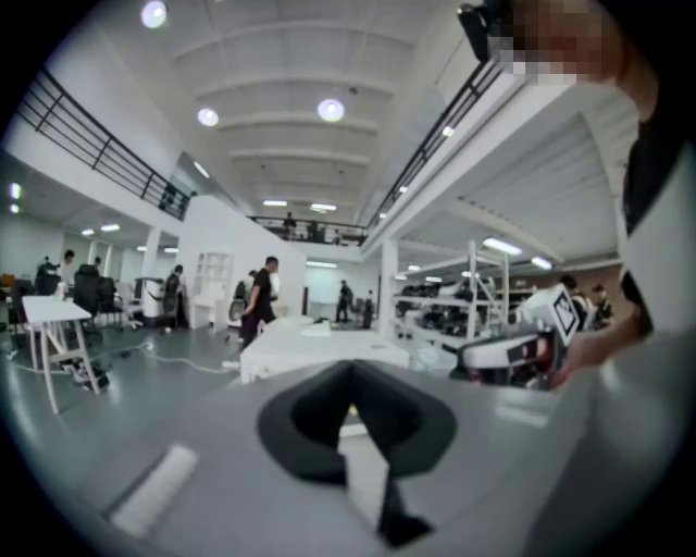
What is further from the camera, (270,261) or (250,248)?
(250,248)

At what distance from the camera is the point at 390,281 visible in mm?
3140

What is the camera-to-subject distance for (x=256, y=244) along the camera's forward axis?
377.8cm

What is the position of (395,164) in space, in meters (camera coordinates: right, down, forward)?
(1.454, -3.559, 4.344)

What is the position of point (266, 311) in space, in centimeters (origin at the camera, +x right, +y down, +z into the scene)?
(-119.7, 47.3, 224.3)

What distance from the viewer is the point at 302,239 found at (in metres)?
5.670

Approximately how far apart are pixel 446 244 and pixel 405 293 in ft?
7.321

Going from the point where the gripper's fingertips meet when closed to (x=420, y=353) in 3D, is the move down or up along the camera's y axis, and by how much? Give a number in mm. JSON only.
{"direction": "down", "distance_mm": 1147}

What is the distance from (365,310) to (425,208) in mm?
4517

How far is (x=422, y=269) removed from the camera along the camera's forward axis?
210.3cm

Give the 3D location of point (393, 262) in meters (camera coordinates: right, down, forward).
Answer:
(0.914, -0.346, 3.250)

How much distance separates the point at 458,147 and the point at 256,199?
31.074 feet

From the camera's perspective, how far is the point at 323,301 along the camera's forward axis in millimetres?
5865

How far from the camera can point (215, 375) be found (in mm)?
1551

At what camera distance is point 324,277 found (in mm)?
5998

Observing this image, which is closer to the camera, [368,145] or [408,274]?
[408,274]

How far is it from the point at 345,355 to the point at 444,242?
4275 mm

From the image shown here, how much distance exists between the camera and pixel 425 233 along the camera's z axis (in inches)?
133.60

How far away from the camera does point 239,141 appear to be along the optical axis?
421.5 centimetres

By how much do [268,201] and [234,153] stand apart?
3.179 m

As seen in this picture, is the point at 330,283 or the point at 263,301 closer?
the point at 263,301

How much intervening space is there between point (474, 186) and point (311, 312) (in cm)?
560.0

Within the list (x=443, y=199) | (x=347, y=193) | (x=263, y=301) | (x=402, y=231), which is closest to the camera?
(x=443, y=199)

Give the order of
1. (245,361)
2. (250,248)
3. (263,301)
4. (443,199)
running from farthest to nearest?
(250,248), (263,301), (443,199), (245,361)

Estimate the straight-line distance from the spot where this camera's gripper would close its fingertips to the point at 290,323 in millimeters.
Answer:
1993

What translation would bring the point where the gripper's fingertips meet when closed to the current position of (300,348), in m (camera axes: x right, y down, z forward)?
(-0.130, 0.125, 0.284)

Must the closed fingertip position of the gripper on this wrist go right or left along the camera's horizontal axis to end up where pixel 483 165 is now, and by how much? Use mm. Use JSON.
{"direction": "right", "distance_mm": 1204}
